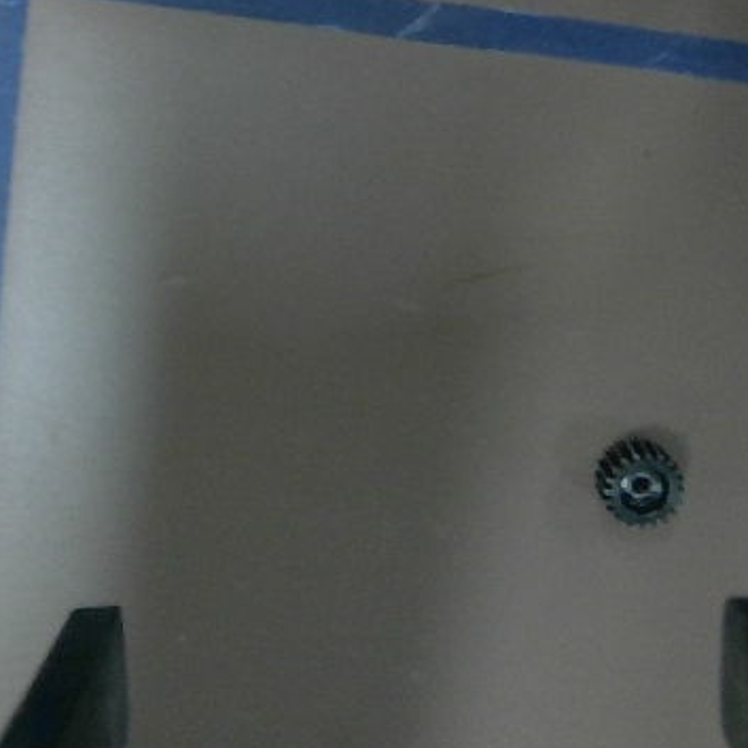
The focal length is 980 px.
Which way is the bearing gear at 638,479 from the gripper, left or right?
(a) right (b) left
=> a
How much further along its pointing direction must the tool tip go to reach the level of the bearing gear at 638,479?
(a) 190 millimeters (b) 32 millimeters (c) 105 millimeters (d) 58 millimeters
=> c
